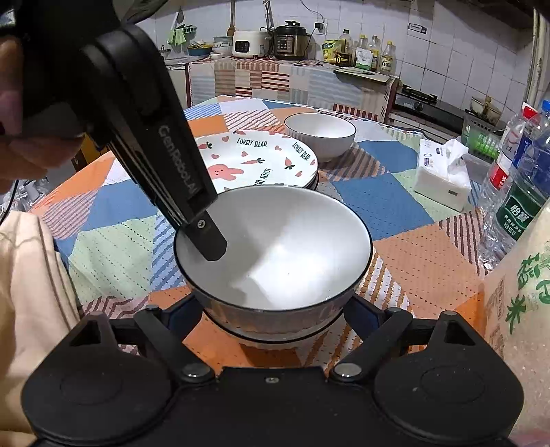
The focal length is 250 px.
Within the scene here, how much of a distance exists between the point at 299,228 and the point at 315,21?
5.962 ft

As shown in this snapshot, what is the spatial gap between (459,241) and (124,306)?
1.358 feet

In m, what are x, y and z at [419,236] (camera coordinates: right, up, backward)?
(0.192, 0.004, -0.291)

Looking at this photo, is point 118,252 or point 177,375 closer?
point 177,375

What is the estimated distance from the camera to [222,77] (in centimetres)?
141.8

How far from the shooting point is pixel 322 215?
0.16 m

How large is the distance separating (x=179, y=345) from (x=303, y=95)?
1.49m

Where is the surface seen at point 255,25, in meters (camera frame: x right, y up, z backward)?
(-0.119, 1.595, -1.420)

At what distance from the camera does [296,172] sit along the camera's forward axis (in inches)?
13.11

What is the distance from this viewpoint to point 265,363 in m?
0.19

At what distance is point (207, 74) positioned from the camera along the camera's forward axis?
1435mm

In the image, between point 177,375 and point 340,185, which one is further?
point 340,185

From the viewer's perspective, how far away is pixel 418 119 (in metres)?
1.07

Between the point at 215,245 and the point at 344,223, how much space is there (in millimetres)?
77

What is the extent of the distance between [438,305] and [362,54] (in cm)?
161.8

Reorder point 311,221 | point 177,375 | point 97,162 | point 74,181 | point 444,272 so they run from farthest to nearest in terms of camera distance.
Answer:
1. point 97,162
2. point 74,181
3. point 444,272
4. point 311,221
5. point 177,375

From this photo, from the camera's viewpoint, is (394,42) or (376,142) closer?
(376,142)

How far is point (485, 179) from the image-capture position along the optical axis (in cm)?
32.0

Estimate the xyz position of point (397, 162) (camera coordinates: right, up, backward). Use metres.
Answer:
(0.237, 0.144, -0.425)

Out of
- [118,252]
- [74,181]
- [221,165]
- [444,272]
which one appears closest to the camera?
[444,272]

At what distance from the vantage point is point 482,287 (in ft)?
0.75

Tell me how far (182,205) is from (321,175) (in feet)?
1.06

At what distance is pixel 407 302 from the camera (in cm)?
22.3
